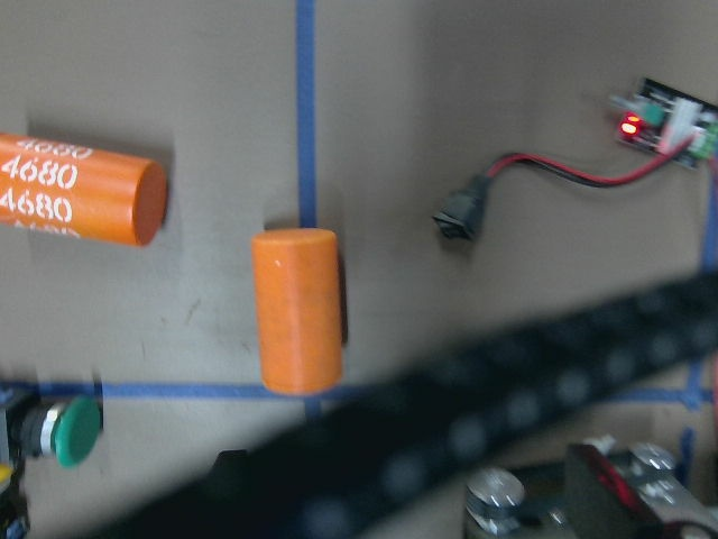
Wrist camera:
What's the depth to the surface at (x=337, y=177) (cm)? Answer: 27
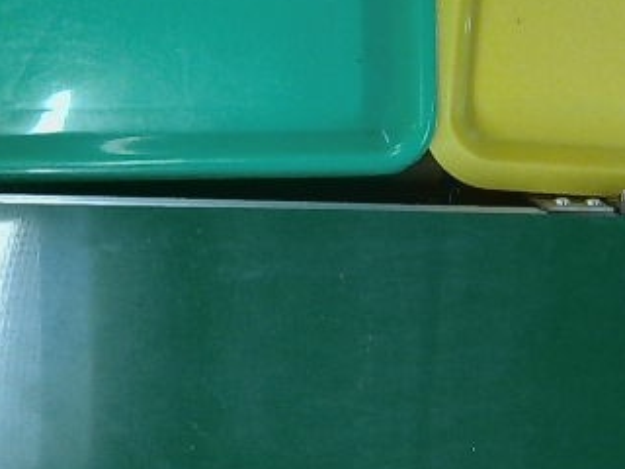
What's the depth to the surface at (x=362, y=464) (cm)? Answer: 43
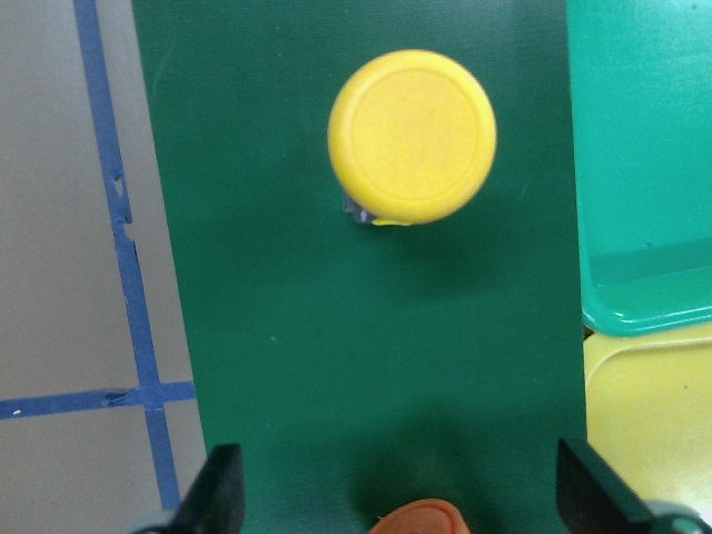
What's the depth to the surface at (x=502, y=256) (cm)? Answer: 19
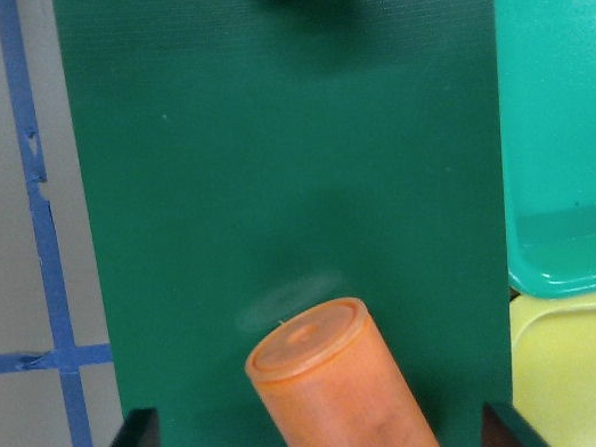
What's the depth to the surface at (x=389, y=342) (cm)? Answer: 20
